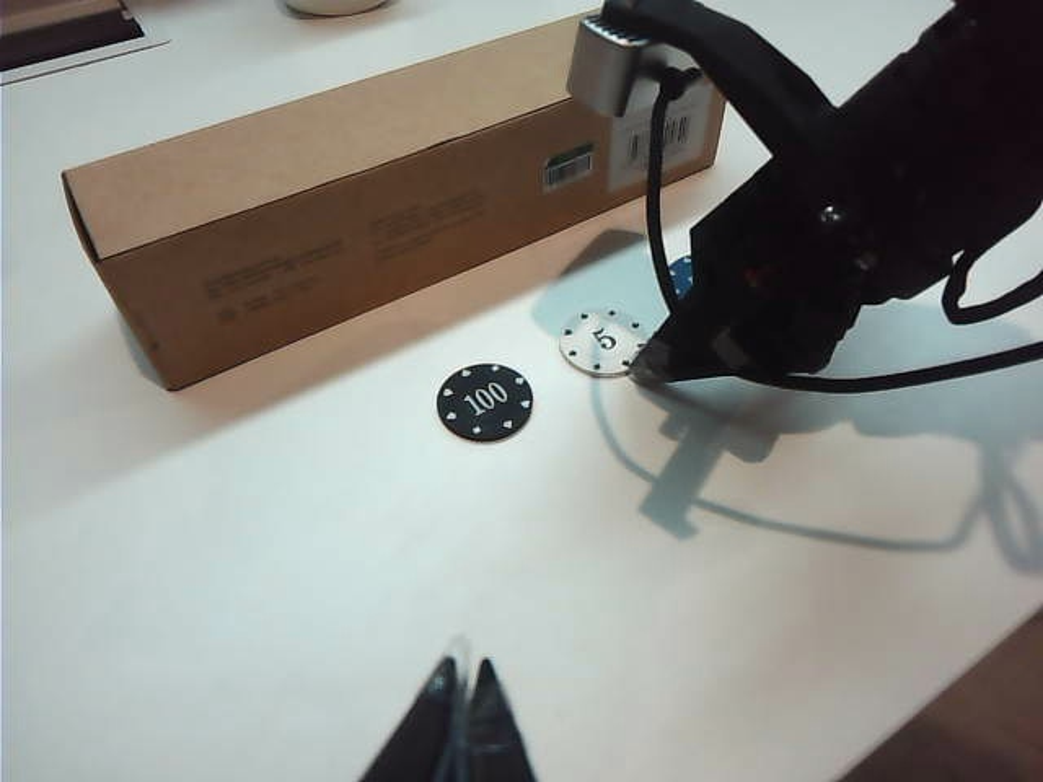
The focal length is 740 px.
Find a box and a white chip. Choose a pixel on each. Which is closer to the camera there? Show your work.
Box: pixel (240, 235), depth ≈ 27.0 cm
White chip: pixel (603, 341), depth ≈ 31.6 cm
Comparison: 27.0 < 31.6
Closer: box
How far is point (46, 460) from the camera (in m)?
0.277
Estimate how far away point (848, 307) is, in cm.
22.2
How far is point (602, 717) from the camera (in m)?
0.219
